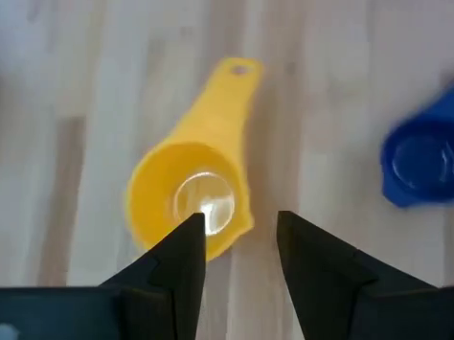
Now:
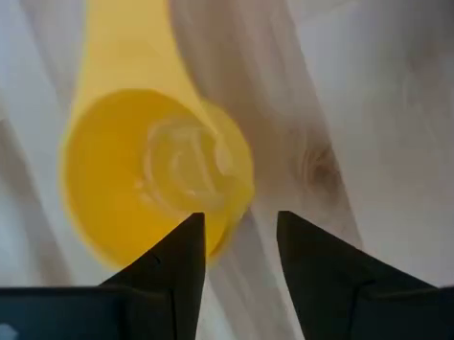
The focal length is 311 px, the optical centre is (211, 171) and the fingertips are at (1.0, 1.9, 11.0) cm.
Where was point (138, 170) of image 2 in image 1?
[171, 193]
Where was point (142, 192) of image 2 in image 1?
[166, 208]
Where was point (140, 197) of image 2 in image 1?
[164, 211]
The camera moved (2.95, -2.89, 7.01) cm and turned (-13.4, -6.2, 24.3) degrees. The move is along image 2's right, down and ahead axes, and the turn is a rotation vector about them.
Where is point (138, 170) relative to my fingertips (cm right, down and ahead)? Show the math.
In image 1: (171, 193)
Lens distortion: small
With the camera's turn undone = (171, 193) rotated by (13.4, 6.2, -24.3) degrees = (201, 130)
Disparity in x = 201 - 138 = 63 px
Pixels from centre = 201 - 211 = -10 px
Depth = (focal length * move right - pixels from centre * move ahead) / disparity = (311 * 2.95 - (-10) * 7.01) / 63 = (917.45 - (-70.1)) / 63 = 987.55 / 63 = 15.7 cm
Right of the camera = (x - centre x) * depth / focal length = (138 - 211) * 15.7 / 311 = -3.7 cm
Down from the camera = (y - centre y) * depth / focal length = (170 - 171) * 15.7 / 311 = -0.1 cm
From the fingertips = (right, down, depth) - fingertips = (-3.7, -0.1, 15.7) - (1.0, 1.9, 11.0) = (-4.7, -2.0, 4.7) cm
Is that point where the fingertips would close? no
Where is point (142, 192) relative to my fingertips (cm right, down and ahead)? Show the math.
In image 1: (166, 208)
Lens distortion: small
With the camera's turn undone = (166, 208) rotated by (13.4, 6.2, -24.3) degrees = (203, 145)
Disparity in x = 203 - 142 = 61 px
Pixels from centre = 203 - 211 = -8 px
Depth = (focal length * move right - pixels from centre * move ahead) / disparity = (311 * 2.95 - (-8) * 7.01) / 61 = (917.45 - (-56.08)) / 61 = 973.53 / 61 = 16.0 cm
Right of the camera = (x - centre x) * depth / focal length = (142 - 211) * 16.0 / 311 = -3.5 cm
Down from the camera = (y - centre y) * depth / focal length = (192 - 171) * 16.0 / 311 = 1.1 cm
From the fingertips = (right, down, depth) - fingertips = (-3.5, 1.1, 16.0) - (1.0, 1.9, 11.0) = (-4.5, -0.8, 5.0) cm
Is that point where the fingertips would close? no
